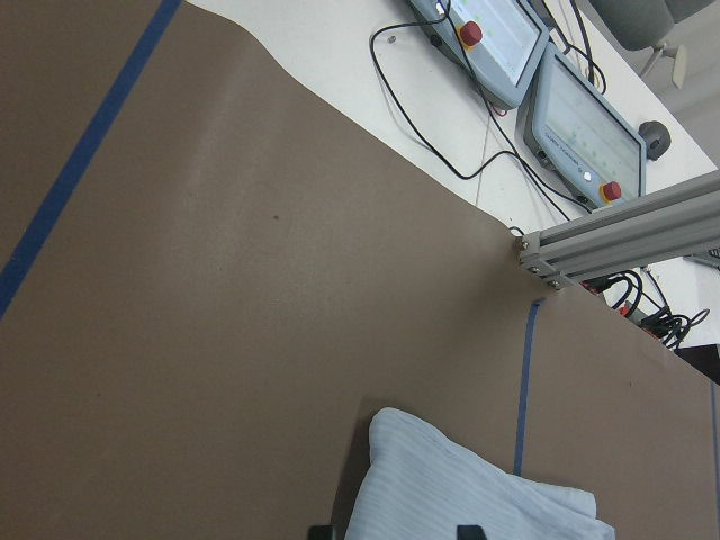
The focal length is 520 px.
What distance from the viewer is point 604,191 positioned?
81.8cm

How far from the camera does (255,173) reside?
36.1 centimetres

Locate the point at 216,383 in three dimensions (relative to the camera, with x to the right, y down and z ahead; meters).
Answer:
(-0.085, 0.065, 0.310)

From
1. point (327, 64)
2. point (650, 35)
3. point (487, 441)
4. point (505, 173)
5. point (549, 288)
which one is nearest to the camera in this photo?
point (487, 441)

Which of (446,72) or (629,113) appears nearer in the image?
(446,72)

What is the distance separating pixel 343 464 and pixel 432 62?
0.541 metres

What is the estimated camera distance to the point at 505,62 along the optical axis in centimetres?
74.0

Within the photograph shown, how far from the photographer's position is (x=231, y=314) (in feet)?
1.068

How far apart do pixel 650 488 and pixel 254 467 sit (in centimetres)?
47.4

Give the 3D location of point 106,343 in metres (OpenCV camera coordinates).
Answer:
(-0.136, 0.038, 0.279)

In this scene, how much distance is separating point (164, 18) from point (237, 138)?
0.091 metres

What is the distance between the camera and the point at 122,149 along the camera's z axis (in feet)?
1.016

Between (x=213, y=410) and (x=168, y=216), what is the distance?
0.118m

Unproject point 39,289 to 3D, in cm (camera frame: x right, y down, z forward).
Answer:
(-16.4, 0.8, 26.7)

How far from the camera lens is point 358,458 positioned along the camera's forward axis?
35.6 cm

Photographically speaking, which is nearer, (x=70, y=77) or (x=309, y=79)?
(x=70, y=77)

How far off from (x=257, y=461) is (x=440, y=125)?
49.4 centimetres

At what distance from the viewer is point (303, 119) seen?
1.307 ft

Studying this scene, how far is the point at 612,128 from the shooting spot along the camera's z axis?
0.903 meters

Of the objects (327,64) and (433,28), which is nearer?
(327,64)

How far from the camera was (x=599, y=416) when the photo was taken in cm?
54.1

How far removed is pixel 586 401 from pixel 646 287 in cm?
46.6

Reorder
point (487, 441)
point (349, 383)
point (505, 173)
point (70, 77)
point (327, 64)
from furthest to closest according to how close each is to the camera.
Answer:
point (505, 173) > point (327, 64) > point (487, 441) > point (349, 383) > point (70, 77)
